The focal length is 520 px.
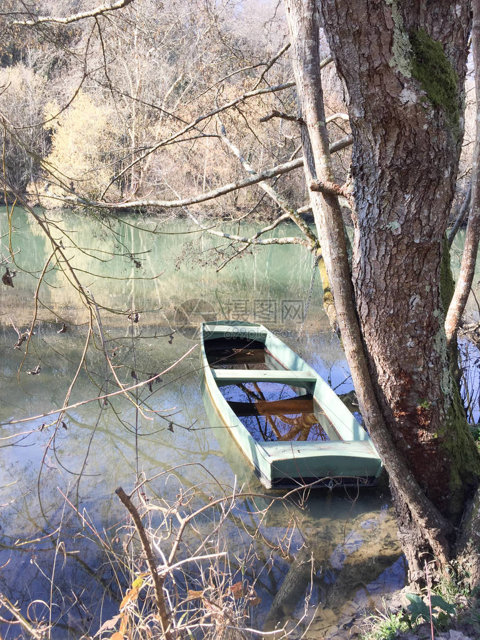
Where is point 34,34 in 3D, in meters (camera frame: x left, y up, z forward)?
(1.46, 2.02, 3.68)

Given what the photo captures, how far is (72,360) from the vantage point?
6629mm

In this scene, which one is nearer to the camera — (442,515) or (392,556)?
(442,515)

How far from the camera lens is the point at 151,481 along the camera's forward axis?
4.14 m

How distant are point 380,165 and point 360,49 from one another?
16.2 inches

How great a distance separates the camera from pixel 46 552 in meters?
3.28

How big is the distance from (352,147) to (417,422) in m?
1.19

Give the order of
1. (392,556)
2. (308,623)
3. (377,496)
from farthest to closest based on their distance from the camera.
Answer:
(377,496), (392,556), (308,623)

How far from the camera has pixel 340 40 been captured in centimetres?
183

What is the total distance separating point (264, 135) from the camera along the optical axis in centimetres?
945

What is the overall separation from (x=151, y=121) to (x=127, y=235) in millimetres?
5982

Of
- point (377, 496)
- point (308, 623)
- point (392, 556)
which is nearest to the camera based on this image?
point (308, 623)

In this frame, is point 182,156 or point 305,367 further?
point 182,156

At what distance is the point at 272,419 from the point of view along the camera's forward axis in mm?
5406

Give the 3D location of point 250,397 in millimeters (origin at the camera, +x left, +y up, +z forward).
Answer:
(-119, -897, 5973)

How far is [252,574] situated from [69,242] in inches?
475

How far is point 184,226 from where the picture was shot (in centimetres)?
1739

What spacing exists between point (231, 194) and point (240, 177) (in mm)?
1199

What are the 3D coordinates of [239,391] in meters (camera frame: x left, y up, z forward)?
(0.01, -0.85, 6.16)

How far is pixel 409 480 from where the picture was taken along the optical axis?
2229 mm

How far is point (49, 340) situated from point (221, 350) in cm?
244

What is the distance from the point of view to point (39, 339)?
283 inches

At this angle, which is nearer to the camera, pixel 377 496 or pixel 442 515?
pixel 442 515
